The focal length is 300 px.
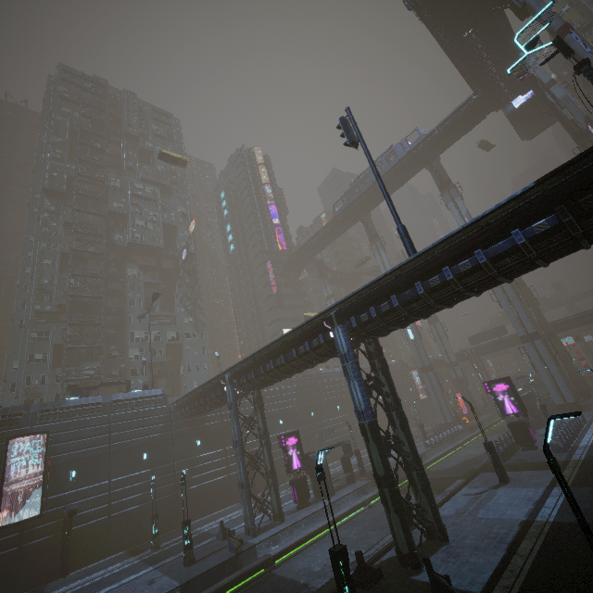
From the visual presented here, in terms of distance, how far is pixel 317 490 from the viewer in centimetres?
2741

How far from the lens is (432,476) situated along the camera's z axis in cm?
2906

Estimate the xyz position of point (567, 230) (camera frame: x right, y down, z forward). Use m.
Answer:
(9.00, -2.20, 9.85)

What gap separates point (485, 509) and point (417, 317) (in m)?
12.0

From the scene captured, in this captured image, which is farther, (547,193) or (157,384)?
(157,384)

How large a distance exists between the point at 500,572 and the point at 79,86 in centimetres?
9540

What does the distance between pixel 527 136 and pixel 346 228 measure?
3388cm

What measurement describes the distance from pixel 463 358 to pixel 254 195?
62349mm

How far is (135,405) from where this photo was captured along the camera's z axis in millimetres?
32469

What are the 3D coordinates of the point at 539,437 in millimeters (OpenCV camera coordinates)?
(23456, 13627, 28594)

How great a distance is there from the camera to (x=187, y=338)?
54.2m

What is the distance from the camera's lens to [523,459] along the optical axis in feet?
77.0

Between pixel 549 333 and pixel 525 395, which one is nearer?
pixel 525 395

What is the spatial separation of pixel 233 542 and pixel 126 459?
1613 cm

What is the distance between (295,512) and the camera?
24891mm

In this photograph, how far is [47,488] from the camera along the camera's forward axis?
25422mm

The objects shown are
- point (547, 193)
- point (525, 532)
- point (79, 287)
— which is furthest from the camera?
point (79, 287)

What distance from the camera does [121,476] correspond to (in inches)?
1148

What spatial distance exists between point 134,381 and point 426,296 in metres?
46.8

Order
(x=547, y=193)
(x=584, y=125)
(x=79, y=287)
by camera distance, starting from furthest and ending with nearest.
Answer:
1. (x=79, y=287)
2. (x=584, y=125)
3. (x=547, y=193)

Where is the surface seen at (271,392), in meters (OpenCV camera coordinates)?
(-3.72, 13.99, 43.25)

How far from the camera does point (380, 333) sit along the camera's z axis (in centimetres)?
1647

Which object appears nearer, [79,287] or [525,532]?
[525,532]
